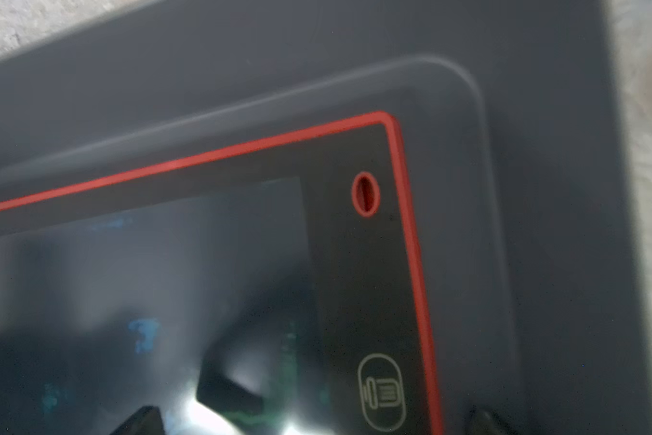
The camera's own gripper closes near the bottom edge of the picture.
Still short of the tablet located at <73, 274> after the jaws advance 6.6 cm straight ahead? No
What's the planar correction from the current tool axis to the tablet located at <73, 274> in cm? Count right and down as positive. -9.8, -1.8
